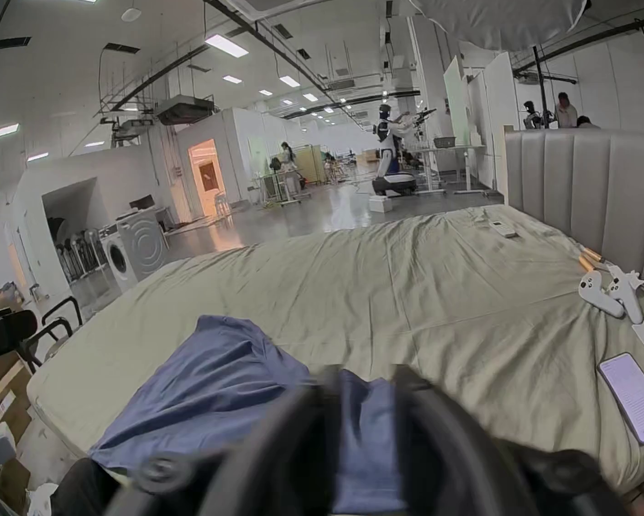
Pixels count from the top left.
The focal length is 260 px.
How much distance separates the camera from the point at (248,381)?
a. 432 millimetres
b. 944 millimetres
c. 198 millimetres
a. 432 millimetres
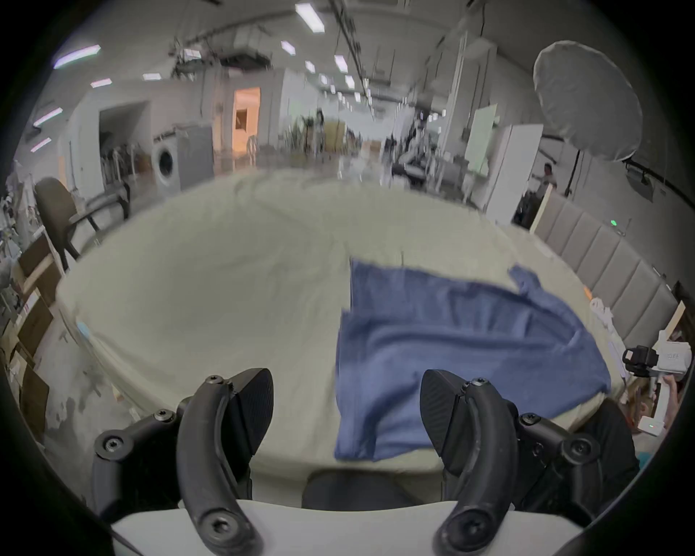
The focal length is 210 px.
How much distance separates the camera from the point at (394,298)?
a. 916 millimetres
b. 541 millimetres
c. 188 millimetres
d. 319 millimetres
d. 319 millimetres
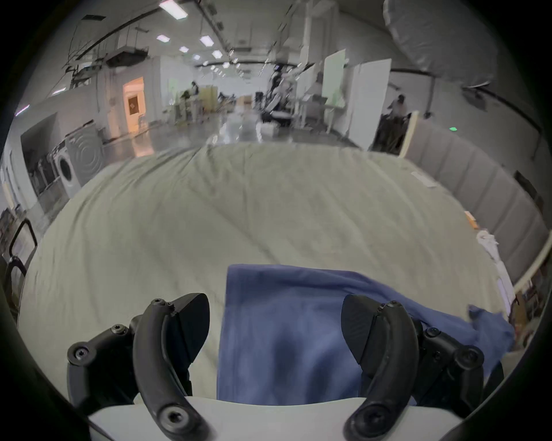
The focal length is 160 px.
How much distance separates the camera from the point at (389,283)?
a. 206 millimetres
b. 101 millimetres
a. 206 millimetres
